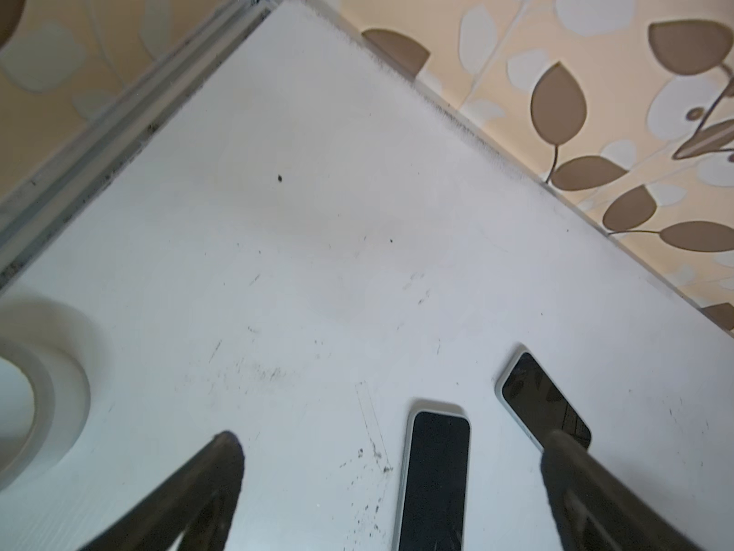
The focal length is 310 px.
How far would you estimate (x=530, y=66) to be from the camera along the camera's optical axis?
392 mm

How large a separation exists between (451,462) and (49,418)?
1.057ft

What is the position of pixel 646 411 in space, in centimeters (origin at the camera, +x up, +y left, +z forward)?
(-19.5, -43.1, 43.3)

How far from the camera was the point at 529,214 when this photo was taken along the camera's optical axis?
1.499ft

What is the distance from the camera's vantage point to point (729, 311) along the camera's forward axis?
0.551 metres

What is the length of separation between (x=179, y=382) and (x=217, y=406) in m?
0.037

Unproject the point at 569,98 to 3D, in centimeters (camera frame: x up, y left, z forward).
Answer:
(22.8, -27.9, 39.8)

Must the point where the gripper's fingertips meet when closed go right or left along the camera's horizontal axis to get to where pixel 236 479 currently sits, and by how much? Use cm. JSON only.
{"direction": "left", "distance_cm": 4.7}

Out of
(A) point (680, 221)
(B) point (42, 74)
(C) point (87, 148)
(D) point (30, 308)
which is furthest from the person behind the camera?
(A) point (680, 221)

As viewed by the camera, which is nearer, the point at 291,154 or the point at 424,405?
the point at 424,405

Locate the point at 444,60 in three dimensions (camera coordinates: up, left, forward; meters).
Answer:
(0.292, -0.115, 0.438)

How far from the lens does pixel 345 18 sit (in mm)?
448

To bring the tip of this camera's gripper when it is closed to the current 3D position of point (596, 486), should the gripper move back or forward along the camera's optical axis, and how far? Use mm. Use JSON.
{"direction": "back", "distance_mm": 26}

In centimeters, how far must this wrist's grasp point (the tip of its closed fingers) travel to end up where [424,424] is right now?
24.7

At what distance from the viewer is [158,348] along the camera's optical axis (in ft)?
0.907

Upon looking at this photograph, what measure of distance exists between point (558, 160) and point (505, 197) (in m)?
0.122

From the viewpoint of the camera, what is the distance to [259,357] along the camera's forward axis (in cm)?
29.7

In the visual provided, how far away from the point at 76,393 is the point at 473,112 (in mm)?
549

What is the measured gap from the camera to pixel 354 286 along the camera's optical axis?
34.3 centimetres

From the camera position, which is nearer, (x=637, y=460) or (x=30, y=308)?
(x=30, y=308)

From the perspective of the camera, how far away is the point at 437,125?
1.454ft

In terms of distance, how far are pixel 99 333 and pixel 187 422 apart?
0.097m

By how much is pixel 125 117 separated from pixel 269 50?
0.569 ft

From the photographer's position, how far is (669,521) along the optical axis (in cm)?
39.5

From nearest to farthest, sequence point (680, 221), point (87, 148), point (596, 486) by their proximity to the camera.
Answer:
point (596, 486) → point (87, 148) → point (680, 221)

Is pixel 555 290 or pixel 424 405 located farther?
pixel 555 290

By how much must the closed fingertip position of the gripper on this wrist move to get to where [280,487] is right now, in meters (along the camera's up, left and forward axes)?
(-0.123, 0.082, 0.183)
